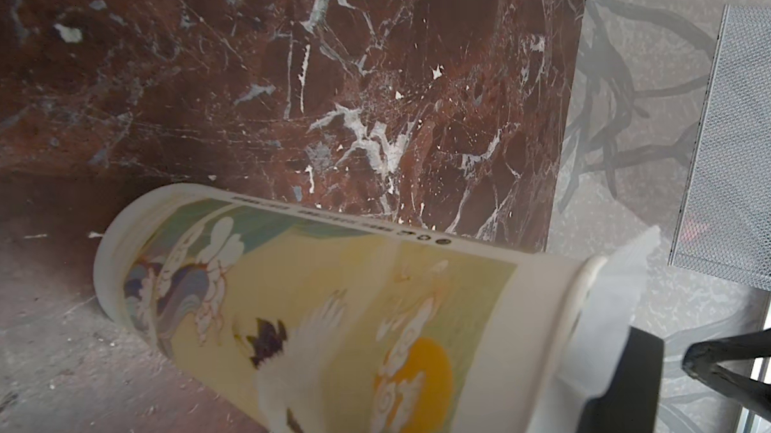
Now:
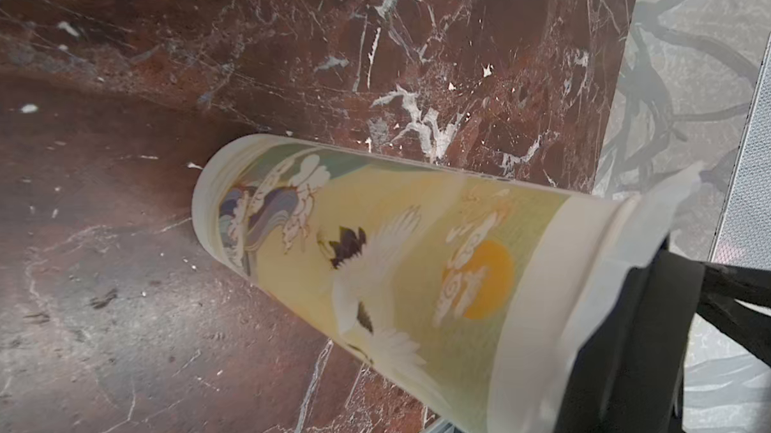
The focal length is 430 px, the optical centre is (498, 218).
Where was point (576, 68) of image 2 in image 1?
[532, 54]
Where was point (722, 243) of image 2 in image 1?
[687, 220]
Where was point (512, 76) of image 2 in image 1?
[465, 73]
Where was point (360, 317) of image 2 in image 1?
[291, 424]
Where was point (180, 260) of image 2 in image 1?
[93, 341]
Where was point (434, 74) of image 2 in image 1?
[377, 86]
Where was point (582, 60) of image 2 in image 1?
[538, 45]
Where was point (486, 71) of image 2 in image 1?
[436, 73]
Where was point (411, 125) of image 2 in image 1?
[357, 143]
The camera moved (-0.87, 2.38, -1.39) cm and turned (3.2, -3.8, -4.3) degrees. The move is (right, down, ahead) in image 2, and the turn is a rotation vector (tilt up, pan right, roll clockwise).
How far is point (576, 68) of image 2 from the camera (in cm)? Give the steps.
In image 1: (532, 54)
Lens distortion: small, but non-square pixels can throw off triangulation
Estimated depth ≈ 52.9 cm
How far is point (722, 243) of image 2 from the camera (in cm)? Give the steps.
In image 1: (687, 220)
Lens distortion: small
With the camera's turn undone = (687, 220) rotated by (-3.2, 3.8, 4.3) degrees = (721, 260)
Parallax in y = 260 − 243 = 17 px
Pixels from centre = 260 − 218 = 42 px
Depth = (focal length × move down − pixels from centre × move ahead) ÷ parallax = (430 × 2.38 − 42 × (-1.39)) ÷ 17 = (1023.4 − (-58.38)) ÷ 17 = 1081.78 ÷ 17 = 63.6 cm
